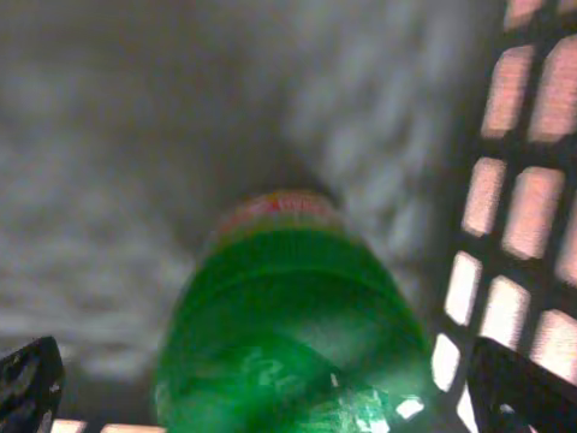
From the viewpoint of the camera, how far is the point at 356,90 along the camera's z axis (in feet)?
0.507

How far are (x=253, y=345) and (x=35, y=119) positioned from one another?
5.24 inches

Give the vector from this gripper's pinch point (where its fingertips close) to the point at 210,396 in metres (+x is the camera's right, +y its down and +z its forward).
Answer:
(-0.012, 0.005, -0.009)

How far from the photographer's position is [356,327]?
0.291 ft

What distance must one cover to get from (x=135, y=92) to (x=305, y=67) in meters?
0.068

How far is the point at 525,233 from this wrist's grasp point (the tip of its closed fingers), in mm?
89

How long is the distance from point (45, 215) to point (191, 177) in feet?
0.216

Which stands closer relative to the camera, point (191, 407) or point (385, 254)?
point (191, 407)

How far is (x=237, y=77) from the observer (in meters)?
0.151

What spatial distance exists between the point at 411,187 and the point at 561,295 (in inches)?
2.70

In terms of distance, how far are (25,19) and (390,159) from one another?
0.495 ft

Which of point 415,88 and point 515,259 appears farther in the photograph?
point 415,88

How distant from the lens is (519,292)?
0.418 feet

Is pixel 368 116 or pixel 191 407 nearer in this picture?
pixel 191 407

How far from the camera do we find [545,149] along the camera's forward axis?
0.389ft

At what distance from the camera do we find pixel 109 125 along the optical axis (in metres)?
0.153

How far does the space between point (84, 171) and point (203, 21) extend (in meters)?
0.077

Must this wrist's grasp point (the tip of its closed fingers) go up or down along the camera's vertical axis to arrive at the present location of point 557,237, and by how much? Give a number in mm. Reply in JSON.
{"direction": "up", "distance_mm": 29}

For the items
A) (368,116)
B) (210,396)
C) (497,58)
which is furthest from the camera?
(368,116)

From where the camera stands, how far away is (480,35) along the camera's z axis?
5.50 inches

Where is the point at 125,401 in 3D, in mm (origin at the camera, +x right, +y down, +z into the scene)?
(-79, 90, 185)

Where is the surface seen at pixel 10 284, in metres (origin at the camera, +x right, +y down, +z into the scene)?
(-0.125, 0.031, 0.168)

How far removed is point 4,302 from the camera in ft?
0.558

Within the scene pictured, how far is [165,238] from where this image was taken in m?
0.167

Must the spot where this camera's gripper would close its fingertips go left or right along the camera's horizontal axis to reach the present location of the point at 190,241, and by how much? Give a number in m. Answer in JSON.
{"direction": "left", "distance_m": 0.038}

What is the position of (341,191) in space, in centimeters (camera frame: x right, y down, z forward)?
(2.2, -1.0, 16.5)

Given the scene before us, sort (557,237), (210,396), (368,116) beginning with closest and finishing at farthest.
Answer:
(210,396), (557,237), (368,116)
